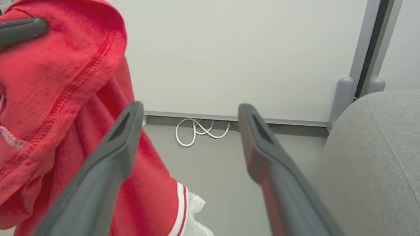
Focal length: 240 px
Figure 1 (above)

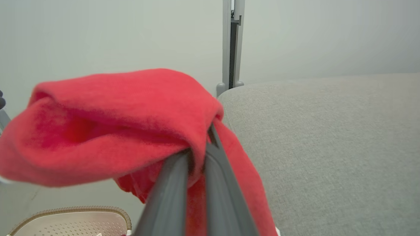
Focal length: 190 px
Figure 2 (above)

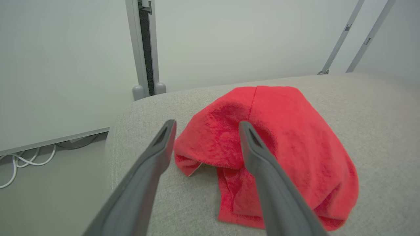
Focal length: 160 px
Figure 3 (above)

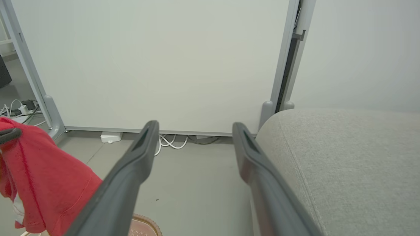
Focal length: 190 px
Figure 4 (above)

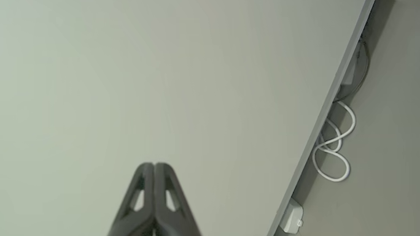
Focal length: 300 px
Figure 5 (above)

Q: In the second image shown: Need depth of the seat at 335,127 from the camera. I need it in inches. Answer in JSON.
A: {"answer_in": 12.6}
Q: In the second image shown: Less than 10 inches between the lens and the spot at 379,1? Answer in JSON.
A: {"answer": false}
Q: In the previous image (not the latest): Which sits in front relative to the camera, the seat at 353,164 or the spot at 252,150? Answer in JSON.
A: {"answer": "spot at 252,150"}
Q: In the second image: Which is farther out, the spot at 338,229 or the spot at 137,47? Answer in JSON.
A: {"answer": "spot at 137,47"}
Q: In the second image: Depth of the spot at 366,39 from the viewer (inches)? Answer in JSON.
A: {"answer_in": 30.2}
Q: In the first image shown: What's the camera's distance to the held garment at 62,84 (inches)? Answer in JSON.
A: {"answer_in": 5.3}
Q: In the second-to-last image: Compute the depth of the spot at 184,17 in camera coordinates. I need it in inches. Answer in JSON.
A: {"answer_in": 23.4}
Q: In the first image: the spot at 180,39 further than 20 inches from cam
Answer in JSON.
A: {"answer": true}
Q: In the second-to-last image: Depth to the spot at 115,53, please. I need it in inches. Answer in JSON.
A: {"answer_in": 25.8}
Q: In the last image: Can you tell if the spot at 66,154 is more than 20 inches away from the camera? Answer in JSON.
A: {"answer": true}
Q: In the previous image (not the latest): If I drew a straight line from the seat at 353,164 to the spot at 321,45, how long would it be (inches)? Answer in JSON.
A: {"answer_in": 19.3}
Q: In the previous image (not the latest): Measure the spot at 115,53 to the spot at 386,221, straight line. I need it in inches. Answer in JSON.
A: {"answer_in": 31.3}
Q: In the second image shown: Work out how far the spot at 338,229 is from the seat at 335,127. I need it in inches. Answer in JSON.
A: {"answer_in": 6.9}
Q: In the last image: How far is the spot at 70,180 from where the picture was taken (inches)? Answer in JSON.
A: {"answer_in": 30.1}
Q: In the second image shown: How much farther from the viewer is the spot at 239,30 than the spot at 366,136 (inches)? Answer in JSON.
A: {"answer_in": 15.0}
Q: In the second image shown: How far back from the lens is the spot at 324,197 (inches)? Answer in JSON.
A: {"answer_in": 9.0}
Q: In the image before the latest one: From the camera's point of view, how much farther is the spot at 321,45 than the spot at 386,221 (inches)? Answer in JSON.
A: {"answer_in": 16.6}
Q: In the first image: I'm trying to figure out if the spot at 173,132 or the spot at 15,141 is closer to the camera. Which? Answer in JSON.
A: {"answer": "spot at 15,141"}
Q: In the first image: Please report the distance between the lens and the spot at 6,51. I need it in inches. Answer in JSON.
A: {"answer_in": 4.9}
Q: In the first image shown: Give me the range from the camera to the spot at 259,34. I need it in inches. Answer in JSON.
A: {"answer_in": 26.1}
